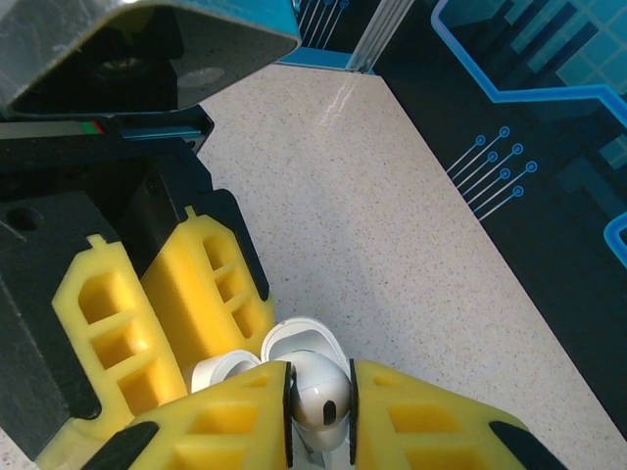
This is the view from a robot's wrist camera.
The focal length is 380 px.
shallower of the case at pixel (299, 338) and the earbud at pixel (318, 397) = earbud
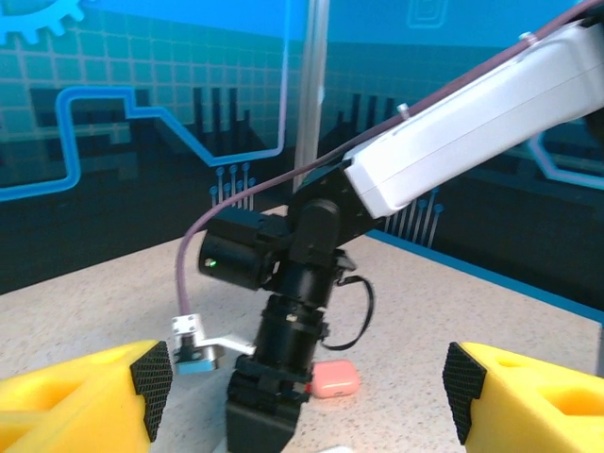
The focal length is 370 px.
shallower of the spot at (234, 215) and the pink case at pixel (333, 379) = spot at (234, 215)
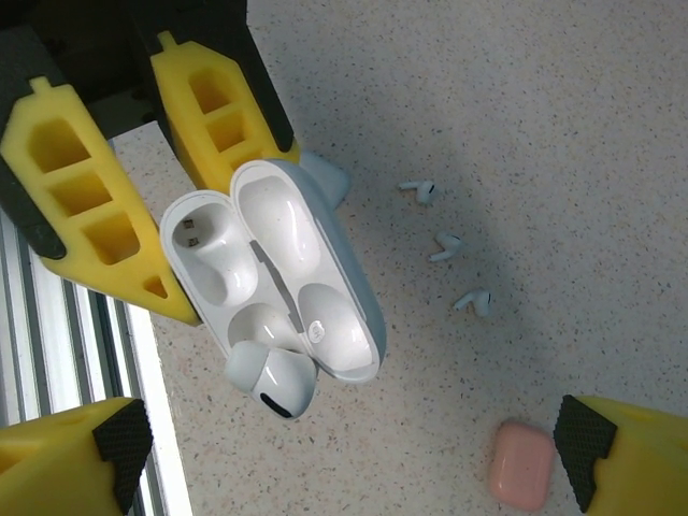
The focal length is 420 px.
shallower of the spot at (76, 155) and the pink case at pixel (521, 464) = spot at (76, 155)
